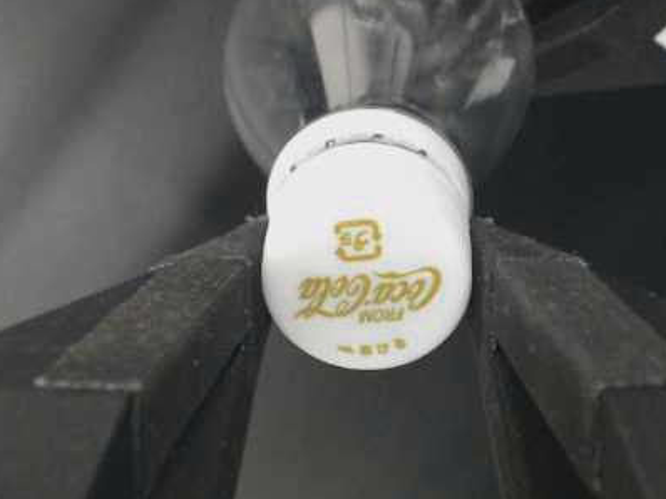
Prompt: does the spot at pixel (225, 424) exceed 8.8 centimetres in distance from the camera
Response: yes

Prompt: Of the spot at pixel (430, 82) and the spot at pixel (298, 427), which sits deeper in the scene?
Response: the spot at pixel (298, 427)

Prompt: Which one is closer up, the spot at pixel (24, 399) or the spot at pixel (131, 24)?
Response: the spot at pixel (24, 399)

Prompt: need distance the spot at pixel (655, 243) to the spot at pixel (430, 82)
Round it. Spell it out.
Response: nineteen centimetres

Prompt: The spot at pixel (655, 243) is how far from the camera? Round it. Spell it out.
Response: thirty-seven centimetres

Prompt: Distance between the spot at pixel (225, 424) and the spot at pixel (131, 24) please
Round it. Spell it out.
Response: twenty-four centimetres

